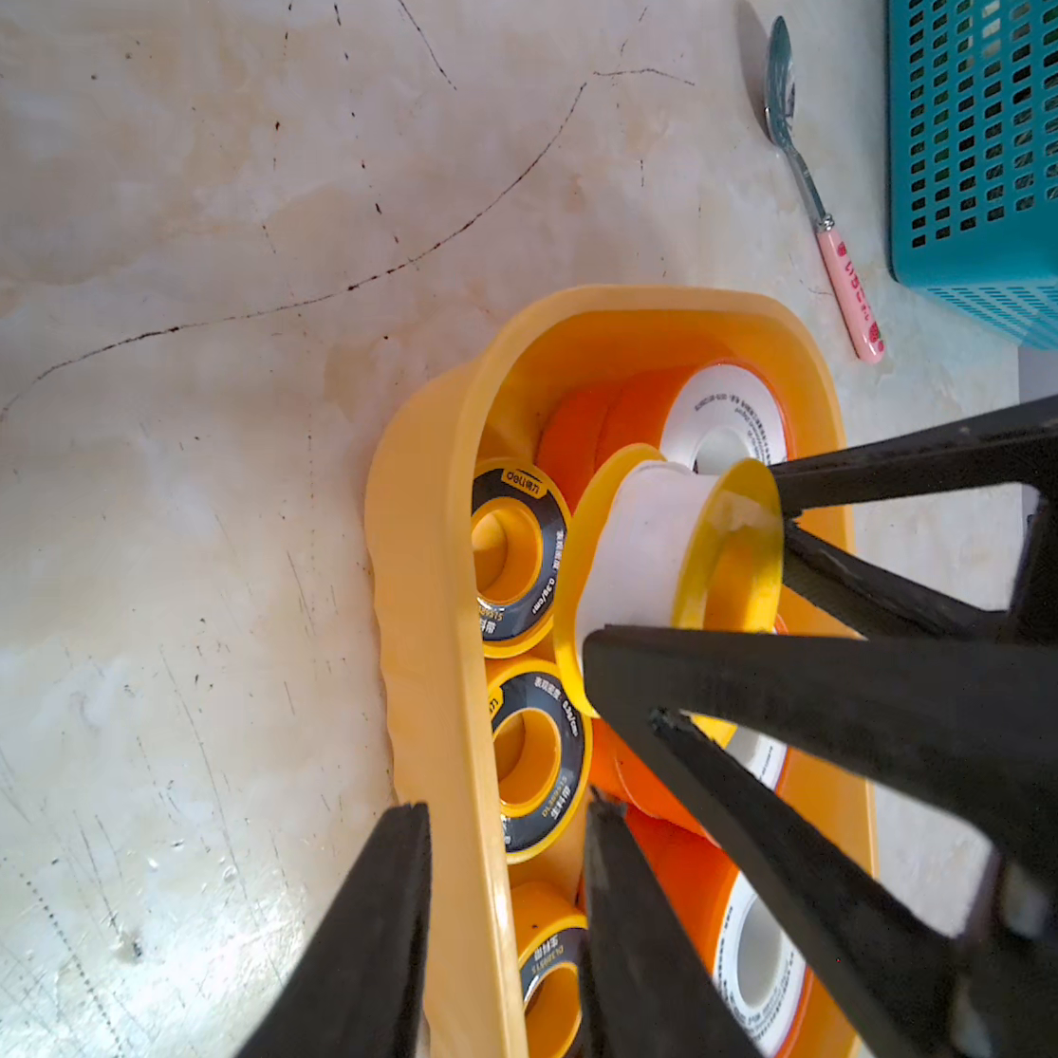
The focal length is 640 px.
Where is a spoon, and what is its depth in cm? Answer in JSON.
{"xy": [780, 77], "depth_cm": 30.1}
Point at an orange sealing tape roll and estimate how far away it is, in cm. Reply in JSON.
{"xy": [754, 963], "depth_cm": 20.7}
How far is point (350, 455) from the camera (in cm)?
17.7
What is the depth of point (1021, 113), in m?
0.328
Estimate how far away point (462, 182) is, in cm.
20.2
